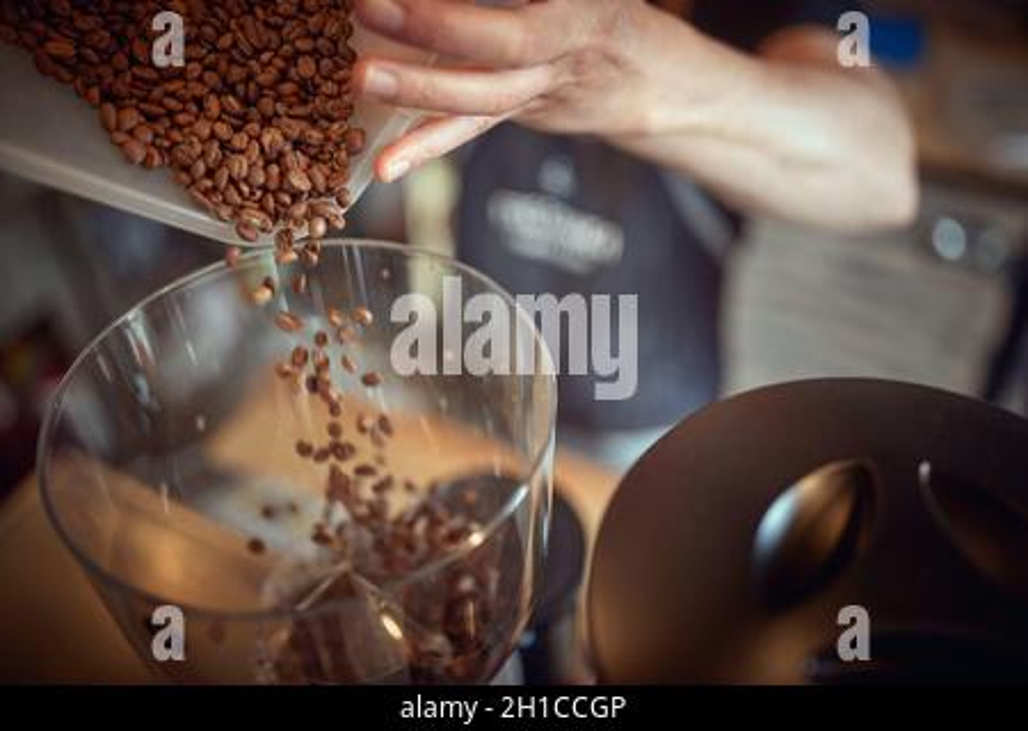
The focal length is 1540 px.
**What's the depth of the transparent container rim @ (334, 604) in this frame?**
The depth is 503 millimeters.

**Report the longest visible dimension of the transparent container rim @ (334, 604).**
Maybe 177 millimeters.

